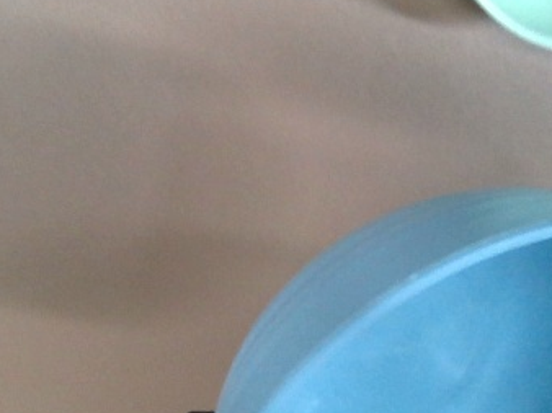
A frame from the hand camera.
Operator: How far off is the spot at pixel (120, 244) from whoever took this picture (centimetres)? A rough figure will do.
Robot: 30
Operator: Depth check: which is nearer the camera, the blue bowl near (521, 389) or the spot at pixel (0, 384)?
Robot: blue bowl near (521, 389)
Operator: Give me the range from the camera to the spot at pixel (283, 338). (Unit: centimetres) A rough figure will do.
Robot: 12
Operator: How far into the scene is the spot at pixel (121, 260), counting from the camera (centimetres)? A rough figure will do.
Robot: 31
